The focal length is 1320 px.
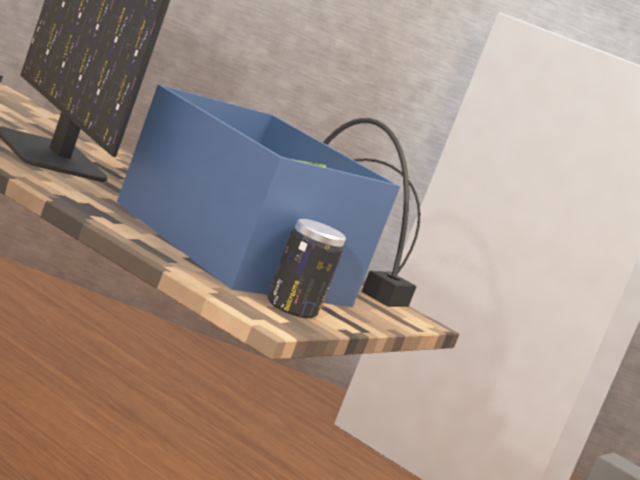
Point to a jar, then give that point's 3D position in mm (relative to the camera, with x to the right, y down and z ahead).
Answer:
[306, 269], at (-20, 45, 1998)

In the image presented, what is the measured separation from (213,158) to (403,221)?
40.2 cm

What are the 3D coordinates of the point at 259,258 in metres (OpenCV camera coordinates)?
(-0.094, 0.029, 2.041)

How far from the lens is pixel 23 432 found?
332.9cm

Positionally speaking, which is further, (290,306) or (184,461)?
(184,461)

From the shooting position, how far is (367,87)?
444.6 centimetres

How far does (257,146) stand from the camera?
2034mm

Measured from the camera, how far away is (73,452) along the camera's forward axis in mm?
3325

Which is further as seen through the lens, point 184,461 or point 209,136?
point 184,461

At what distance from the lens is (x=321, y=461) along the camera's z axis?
3893 millimetres

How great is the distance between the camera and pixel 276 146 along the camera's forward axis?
2.40 m

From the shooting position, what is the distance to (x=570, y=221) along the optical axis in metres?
3.80

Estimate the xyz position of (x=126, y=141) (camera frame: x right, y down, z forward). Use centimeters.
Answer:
(-66.8, -34.0, 454.3)

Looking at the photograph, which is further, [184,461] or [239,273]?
[184,461]

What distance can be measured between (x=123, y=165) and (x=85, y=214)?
49.0 cm

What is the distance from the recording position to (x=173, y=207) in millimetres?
2177

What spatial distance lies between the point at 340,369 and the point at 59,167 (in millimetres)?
2411

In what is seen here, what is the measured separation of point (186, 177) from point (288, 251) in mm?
256
